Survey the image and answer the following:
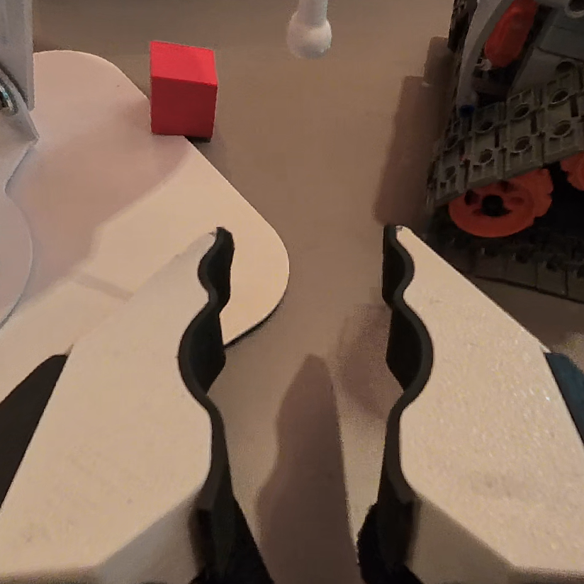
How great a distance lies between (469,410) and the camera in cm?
8.2

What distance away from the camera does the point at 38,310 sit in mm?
188

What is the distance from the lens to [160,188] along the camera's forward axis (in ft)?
0.727

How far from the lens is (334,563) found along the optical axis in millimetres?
156

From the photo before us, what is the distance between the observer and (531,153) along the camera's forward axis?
171mm

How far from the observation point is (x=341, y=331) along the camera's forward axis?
0.646 feet
